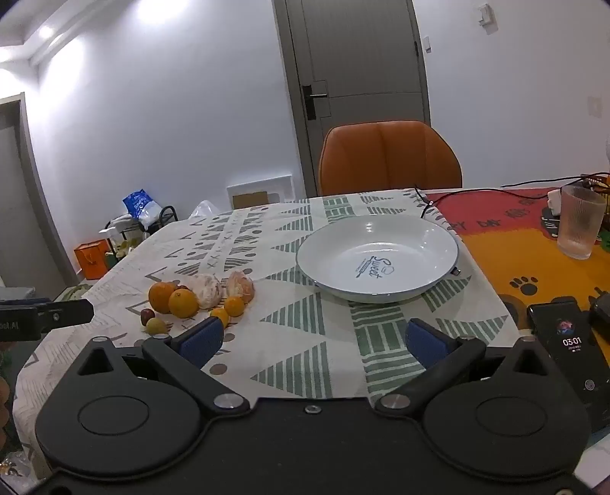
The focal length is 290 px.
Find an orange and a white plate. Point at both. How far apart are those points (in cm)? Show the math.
Orange: at (183, 303), depth ≈ 33.6 cm
White plate: at (371, 258), depth ≈ 39.8 cm
Difference across the image ≈ 25.7 cm
Depth difference = 39.8 − 33.6 = 6.2 cm
Total distance = √(difference across the image² + depth difference²) = √(25.7² + 6.2²) = 26.4 cm
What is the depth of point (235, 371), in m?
0.257
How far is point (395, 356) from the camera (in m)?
0.247
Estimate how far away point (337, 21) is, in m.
1.378
